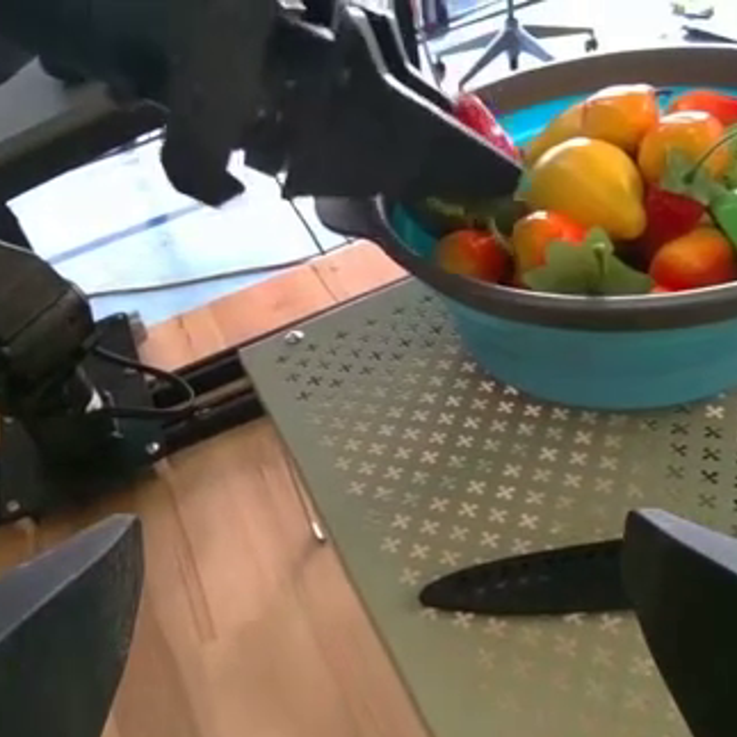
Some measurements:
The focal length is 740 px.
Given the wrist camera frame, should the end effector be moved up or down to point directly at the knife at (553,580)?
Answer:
down
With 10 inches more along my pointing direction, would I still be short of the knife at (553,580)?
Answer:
no
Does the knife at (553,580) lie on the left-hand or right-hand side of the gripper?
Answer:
right
